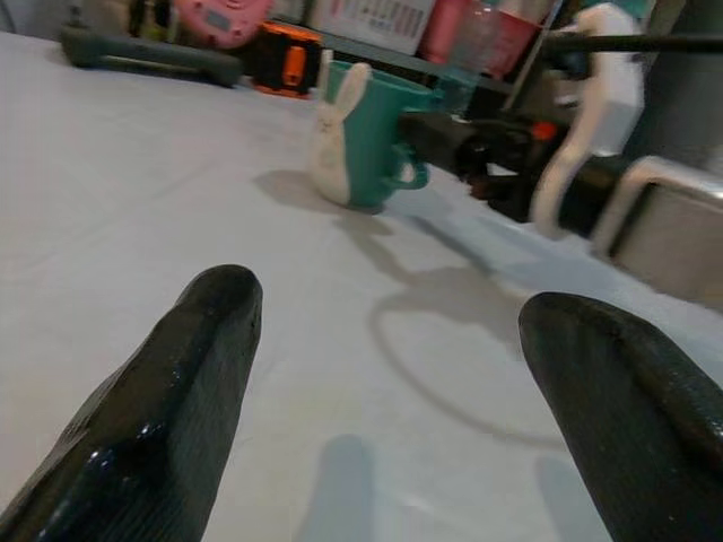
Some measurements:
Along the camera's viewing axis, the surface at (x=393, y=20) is 778 mm out.
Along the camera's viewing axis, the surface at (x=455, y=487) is 159 mm out.
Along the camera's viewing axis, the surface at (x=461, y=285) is 290 mm out.
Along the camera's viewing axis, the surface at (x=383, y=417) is 177 mm out.
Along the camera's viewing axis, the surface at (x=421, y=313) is 248 mm out.
